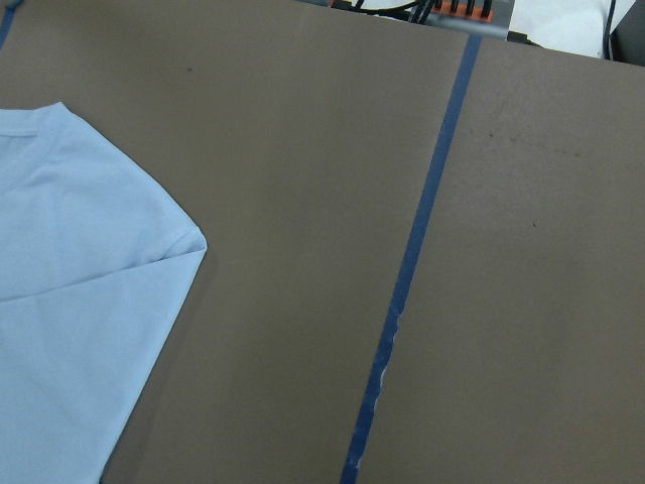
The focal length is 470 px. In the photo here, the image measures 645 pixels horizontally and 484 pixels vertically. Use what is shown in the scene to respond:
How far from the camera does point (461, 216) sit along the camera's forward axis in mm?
336

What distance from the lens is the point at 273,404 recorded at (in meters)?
0.325

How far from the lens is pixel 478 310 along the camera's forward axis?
32.1 centimetres

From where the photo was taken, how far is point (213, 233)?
0.357m

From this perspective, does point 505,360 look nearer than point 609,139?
Yes

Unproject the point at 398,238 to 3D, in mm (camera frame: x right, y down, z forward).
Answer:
(54, -1, 338)

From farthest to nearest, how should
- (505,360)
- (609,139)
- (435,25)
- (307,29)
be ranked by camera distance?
(435,25), (307,29), (609,139), (505,360)

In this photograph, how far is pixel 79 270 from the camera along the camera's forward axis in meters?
0.361

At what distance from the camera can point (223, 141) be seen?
0.371 m

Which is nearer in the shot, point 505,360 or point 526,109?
point 505,360

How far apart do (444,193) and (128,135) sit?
257 mm

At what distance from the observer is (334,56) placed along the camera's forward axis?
374 mm

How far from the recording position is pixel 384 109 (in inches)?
14.15

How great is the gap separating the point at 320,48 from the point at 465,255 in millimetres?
200

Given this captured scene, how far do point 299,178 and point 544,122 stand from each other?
0.185 meters

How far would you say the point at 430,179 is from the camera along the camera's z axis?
34.4 cm

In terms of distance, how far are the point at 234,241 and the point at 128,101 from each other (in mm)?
155

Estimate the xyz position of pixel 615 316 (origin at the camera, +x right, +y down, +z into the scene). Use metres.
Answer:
(0.194, 0.050, 0.310)

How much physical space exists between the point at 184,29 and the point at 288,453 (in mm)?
346

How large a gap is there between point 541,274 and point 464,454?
0.429 feet

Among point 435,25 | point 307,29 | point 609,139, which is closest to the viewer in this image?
point 609,139

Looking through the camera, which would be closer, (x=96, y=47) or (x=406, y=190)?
(x=406, y=190)

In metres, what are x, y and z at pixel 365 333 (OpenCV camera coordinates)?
(0.029, 0.065, 0.327)
